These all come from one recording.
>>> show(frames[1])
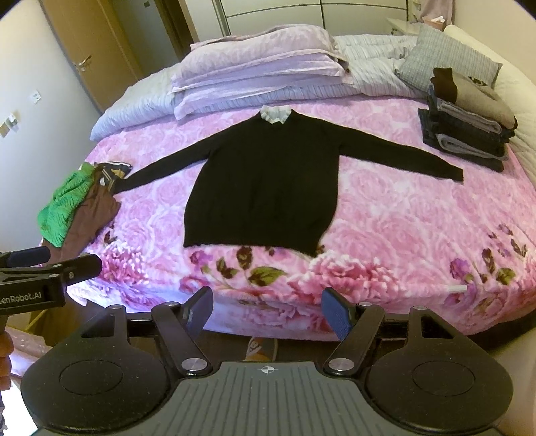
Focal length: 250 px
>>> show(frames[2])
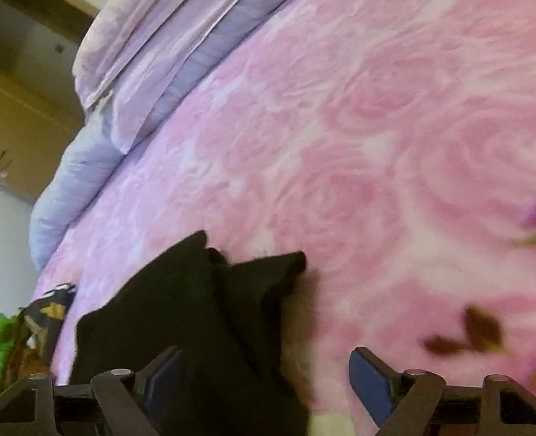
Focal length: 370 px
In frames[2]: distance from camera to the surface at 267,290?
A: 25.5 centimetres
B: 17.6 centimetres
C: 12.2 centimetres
B
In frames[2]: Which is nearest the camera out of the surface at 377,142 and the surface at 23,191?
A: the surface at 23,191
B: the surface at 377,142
B
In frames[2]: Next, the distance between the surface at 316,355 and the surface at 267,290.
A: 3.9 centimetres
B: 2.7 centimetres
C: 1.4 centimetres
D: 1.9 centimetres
A
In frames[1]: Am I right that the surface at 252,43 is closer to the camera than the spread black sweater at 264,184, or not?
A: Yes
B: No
B
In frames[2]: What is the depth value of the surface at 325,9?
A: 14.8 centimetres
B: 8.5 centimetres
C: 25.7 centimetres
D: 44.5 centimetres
D
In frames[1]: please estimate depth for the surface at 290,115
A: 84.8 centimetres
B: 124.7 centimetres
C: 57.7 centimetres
A
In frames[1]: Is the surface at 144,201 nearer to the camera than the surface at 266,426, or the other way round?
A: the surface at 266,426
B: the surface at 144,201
A
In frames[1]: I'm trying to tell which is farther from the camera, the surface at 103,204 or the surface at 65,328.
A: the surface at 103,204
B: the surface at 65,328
B
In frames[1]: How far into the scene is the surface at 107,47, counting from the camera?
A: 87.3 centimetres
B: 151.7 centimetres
B
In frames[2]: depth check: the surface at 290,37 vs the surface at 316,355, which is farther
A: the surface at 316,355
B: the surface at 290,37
B
